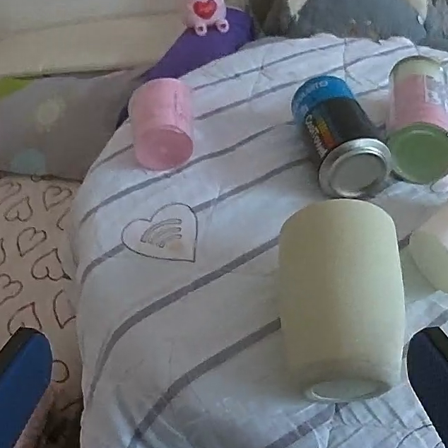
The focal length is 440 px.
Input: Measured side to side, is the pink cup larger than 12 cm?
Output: no
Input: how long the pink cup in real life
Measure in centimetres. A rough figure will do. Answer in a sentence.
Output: The length of the pink cup is about 9 cm.
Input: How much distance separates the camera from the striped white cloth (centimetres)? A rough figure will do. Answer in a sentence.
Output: The z-distance from the camera to the striped white cloth is 26 cm.
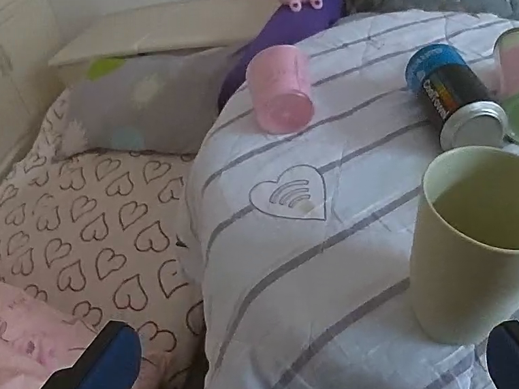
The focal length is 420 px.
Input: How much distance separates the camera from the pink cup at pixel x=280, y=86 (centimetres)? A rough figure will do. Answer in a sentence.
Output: The z-distance from the camera to the pink cup at pixel x=280, y=86 is 38 cm.
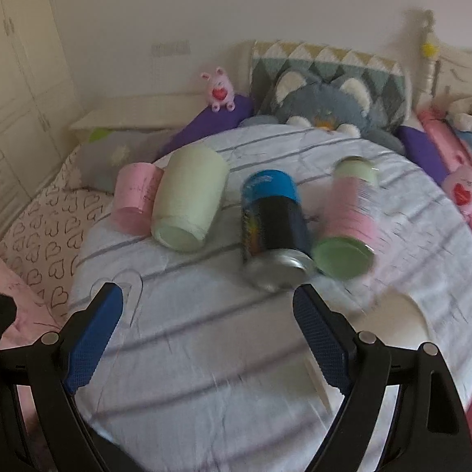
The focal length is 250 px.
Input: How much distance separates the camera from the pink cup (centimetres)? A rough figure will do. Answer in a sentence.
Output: The z-distance from the camera to the pink cup is 29 cm.
